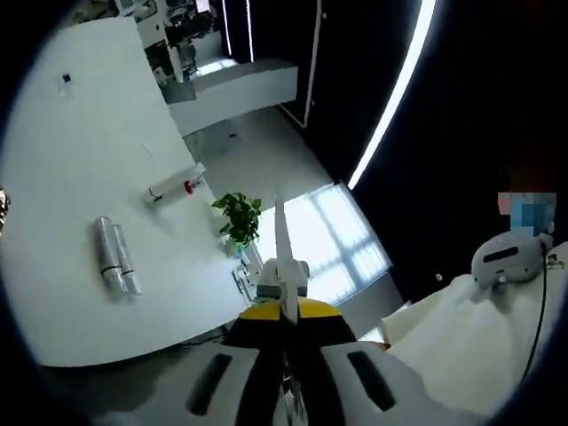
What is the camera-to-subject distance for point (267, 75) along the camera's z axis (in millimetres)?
2406

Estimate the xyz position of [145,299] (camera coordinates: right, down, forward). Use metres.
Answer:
(-0.260, 0.159, 0.244)

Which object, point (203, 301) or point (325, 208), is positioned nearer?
point (203, 301)

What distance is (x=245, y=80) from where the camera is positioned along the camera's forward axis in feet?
7.62

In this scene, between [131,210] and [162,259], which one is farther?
[162,259]

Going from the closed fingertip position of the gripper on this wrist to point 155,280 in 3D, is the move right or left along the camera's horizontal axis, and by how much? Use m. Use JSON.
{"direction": "left", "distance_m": 0.280}

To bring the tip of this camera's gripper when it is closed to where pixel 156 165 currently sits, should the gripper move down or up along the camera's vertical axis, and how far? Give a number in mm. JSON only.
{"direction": "up", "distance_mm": 218}

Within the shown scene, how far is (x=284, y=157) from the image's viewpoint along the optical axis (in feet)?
10.83

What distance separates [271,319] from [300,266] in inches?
8.37

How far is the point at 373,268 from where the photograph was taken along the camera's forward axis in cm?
264.6

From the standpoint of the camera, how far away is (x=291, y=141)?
11.426 ft

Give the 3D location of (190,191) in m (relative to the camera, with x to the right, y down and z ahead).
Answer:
(-0.257, -0.058, 0.448)

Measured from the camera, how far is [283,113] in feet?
12.58

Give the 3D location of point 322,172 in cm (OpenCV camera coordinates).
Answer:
(63.4, -72.7, 326.9)

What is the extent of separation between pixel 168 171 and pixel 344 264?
260.4 centimetres

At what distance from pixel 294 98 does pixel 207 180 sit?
2.19m

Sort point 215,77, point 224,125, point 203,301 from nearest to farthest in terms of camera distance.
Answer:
point 203,301 → point 215,77 → point 224,125

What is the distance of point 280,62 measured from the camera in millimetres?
2501

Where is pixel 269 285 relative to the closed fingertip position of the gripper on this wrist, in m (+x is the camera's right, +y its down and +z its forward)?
(-0.024, 0.056, 0.138)

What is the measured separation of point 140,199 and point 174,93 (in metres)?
1.93

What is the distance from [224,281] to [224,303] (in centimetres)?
19.7

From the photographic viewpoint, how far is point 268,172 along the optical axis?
10.295 feet

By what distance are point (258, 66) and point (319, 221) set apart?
283.1 cm

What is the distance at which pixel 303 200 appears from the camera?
3.03 meters

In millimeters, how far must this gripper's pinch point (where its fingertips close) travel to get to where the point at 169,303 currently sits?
353

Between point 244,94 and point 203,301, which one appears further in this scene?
point 244,94

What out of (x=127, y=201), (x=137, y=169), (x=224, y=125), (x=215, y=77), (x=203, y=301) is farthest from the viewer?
(x=224, y=125)
